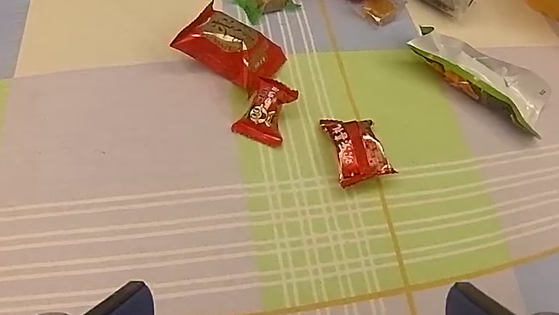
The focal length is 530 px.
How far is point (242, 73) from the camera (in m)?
0.323
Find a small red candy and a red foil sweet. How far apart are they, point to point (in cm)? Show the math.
Small red candy: at (260, 122), depth ≈ 31.5 cm
Red foil sweet: at (363, 157), depth ≈ 30.8 cm
Difference across the image ≈ 6.3 cm
Depth difference = 31.5 - 30.8 = 0.7 cm
Total distance = √(difference across the image² + depth difference²) = √(6.3² + 0.7²) = 6.3 cm
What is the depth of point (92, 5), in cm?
36.3
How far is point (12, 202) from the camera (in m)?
0.270
